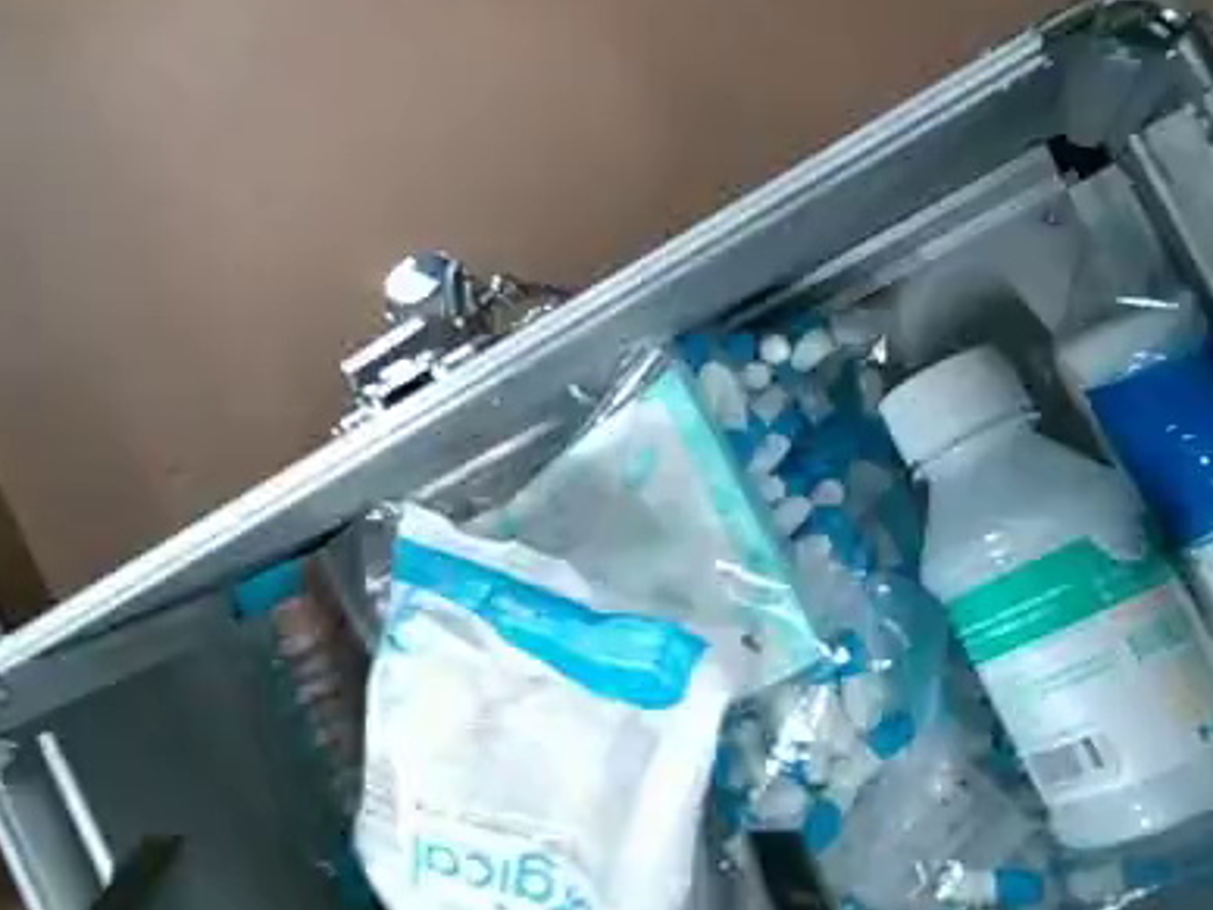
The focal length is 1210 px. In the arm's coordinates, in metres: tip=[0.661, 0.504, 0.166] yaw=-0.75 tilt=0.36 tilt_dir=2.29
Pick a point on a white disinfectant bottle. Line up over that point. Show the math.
White disinfectant bottle: at (1136, 730)
Going straight down, the gripper lands at: (644, 699)
Offset right in the image: about 0.086 m
Offset up in the image: about -0.004 m
Image right, in the arm's axes = (cos(yaw), sin(yaw)) = (cos(-0.75), sin(-0.75)) = (0.732, -0.682)
Image up, in the arm's axes = (-sin(yaw), cos(yaw)) = (0.682, 0.732)
Move = offset right * image right + offset up * image up = 0.086 * (0.732, -0.682) + (-0.004) * (0.682, 0.732) = (0.060, -0.062) m
Goal = tip + move = (0.661, 0.504) + (0.060, -0.062) = (0.721, 0.442) m
Length of the move = sqrt(0.060^2 + (-0.062)^2) = 0.086 m
Lined up already (within 0.02 m)? 0.086 >= 0.02, so no
